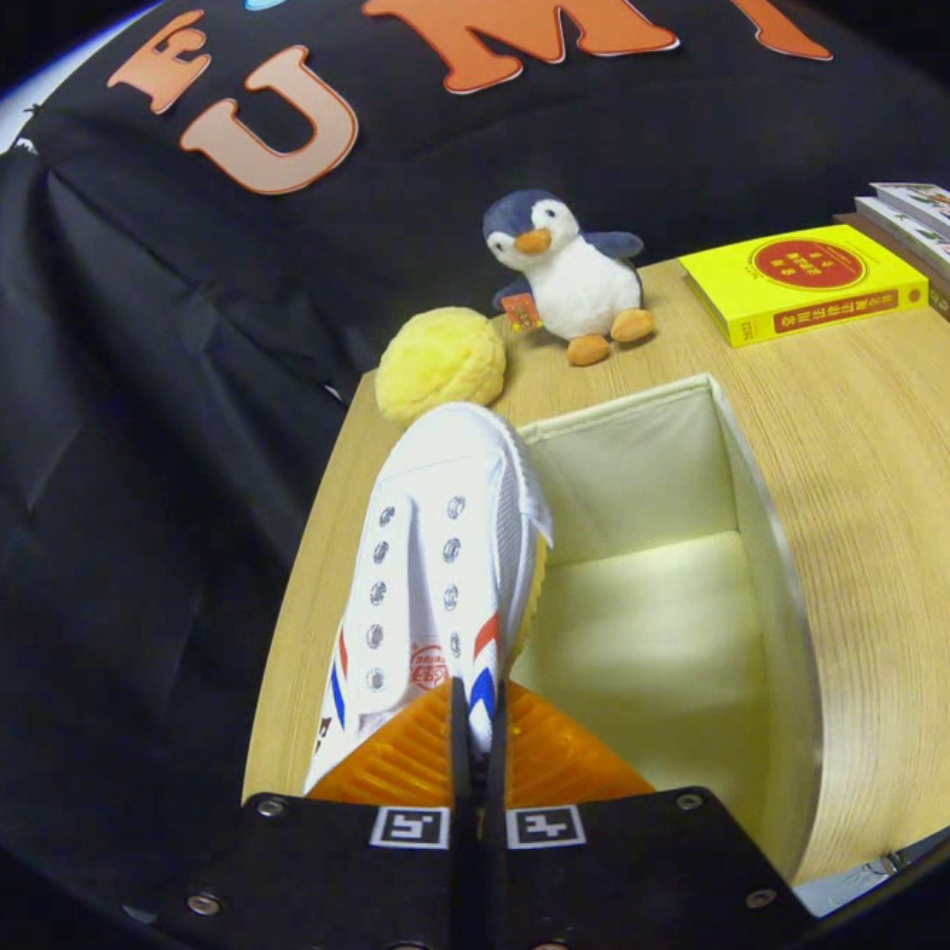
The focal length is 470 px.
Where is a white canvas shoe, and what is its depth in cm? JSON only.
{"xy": [433, 560], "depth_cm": 16.1}
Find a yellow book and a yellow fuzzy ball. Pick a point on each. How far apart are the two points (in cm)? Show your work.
Yellow book: at (805, 285), depth ≈ 34.9 cm
Yellow fuzzy ball: at (440, 363), depth ≈ 46.7 cm
Gap across the image ≈ 38.9 cm
Depth gap = 46.7 - 34.9 = 11.8 cm
Total distance = √(gap across the image² + depth gap²) = √(38.9² + 11.8²) = 40.7 cm
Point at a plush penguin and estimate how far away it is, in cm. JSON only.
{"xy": [569, 278], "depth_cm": 43.1}
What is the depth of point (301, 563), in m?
0.53
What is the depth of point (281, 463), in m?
0.91
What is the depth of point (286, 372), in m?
0.88
